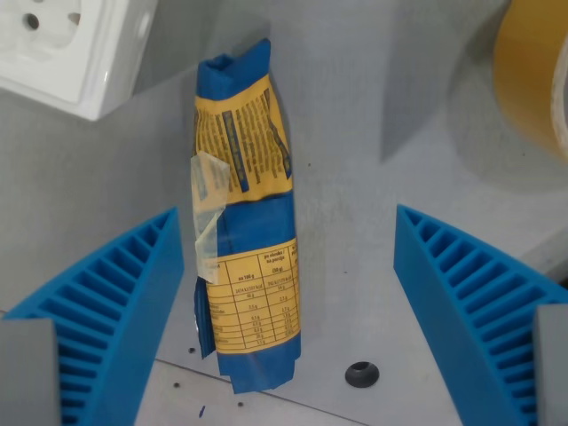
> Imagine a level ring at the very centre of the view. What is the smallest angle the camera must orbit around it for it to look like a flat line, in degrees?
65
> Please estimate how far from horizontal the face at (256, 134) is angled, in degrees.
32
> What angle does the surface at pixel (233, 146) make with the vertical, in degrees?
77
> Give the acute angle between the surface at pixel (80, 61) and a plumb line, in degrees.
88
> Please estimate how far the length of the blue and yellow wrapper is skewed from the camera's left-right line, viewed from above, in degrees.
88
